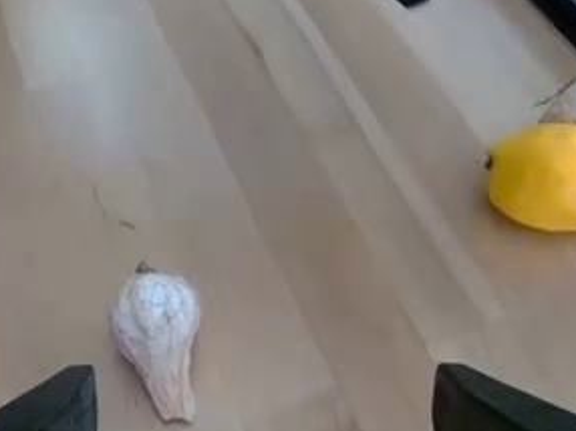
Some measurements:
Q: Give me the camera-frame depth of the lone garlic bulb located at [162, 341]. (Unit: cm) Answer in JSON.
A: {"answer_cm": 27.7}
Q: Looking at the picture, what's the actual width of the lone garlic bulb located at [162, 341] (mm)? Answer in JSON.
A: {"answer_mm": 34}
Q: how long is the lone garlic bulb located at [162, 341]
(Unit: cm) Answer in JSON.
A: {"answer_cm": 5.6}
